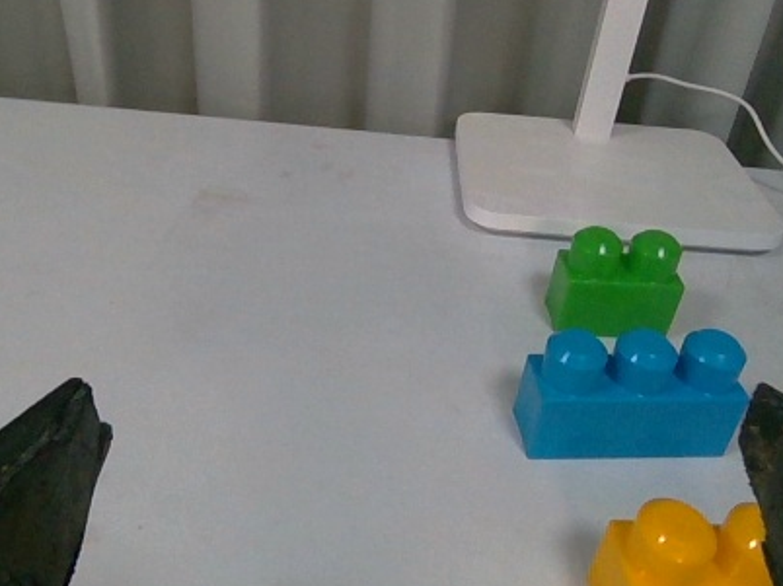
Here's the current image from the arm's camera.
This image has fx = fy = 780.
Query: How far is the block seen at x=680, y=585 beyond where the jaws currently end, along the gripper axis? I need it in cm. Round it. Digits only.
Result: 9
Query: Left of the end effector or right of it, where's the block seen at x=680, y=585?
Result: right
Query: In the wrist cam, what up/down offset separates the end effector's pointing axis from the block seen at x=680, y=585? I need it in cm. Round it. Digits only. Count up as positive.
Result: -15
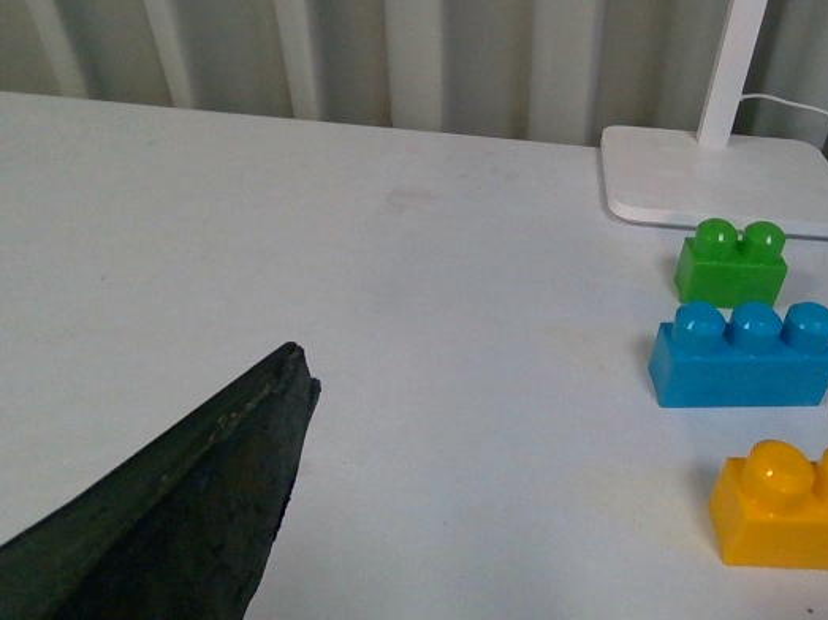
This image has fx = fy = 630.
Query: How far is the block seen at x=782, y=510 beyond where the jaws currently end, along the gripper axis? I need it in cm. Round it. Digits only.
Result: 9
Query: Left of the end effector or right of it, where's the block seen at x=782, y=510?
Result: right
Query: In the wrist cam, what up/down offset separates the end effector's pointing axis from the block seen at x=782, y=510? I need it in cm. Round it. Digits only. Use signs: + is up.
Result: -15
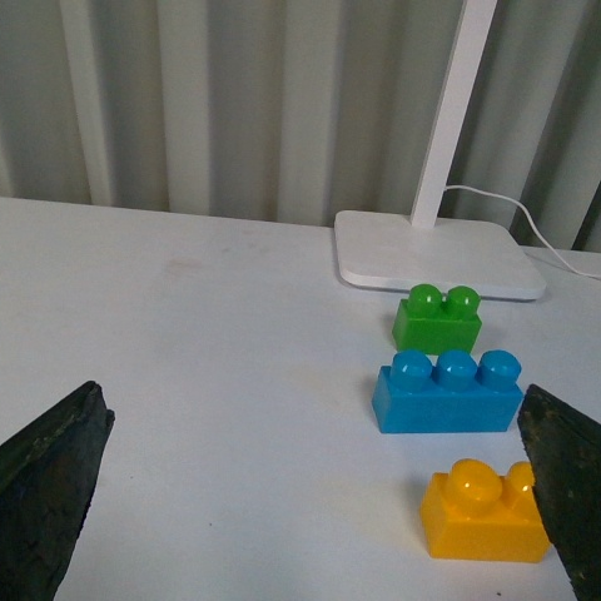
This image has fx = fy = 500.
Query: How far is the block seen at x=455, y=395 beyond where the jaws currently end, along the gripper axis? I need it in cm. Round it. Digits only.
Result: 18
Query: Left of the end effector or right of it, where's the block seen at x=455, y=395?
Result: right
